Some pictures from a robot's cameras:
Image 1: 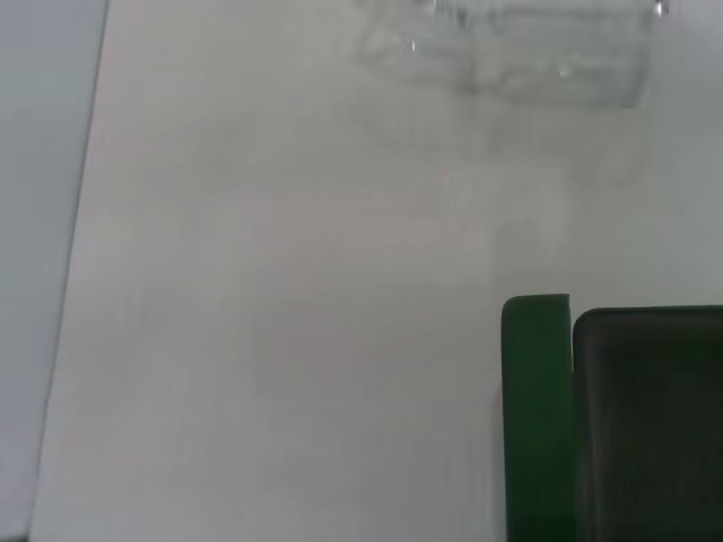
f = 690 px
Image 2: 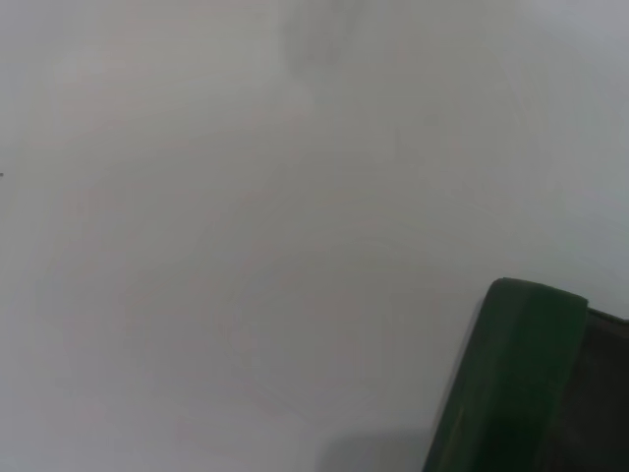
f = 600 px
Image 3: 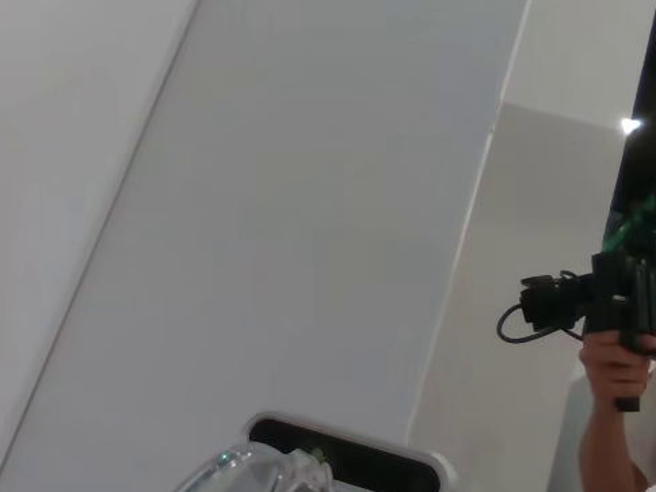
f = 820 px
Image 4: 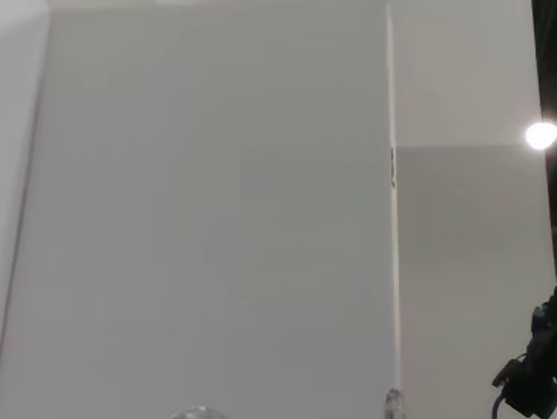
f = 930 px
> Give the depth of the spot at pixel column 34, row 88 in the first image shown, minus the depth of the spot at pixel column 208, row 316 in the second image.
0.111m
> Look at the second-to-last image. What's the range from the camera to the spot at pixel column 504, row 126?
Approximately 2.220m
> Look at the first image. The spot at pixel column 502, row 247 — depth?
Approximately 0.303m
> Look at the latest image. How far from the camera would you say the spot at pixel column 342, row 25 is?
Approximately 1.050m
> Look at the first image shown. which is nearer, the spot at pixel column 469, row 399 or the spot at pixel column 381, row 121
The spot at pixel column 469, row 399
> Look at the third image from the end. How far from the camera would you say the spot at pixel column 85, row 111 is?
Approximately 0.345m
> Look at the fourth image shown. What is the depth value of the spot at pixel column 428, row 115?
Approximately 2.322m
